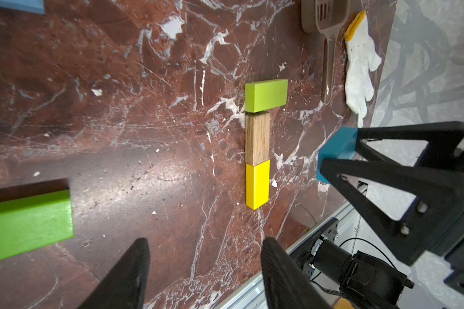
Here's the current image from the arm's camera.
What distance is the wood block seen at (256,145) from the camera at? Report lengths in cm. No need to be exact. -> 24 centimetres
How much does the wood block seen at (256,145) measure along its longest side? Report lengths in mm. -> 61 millimetres
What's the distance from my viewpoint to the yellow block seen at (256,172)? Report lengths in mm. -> 248 millimetres
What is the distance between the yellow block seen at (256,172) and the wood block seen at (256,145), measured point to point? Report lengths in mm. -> 35 millimetres
